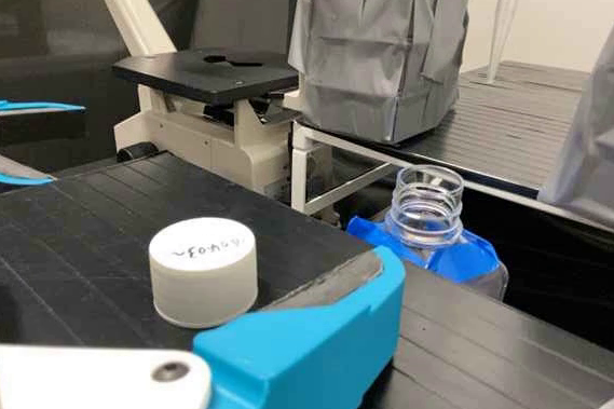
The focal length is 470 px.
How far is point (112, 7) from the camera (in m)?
0.575
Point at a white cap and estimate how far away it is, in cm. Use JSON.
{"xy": [204, 270], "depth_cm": 16.0}
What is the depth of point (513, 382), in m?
0.151
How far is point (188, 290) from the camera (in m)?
0.163
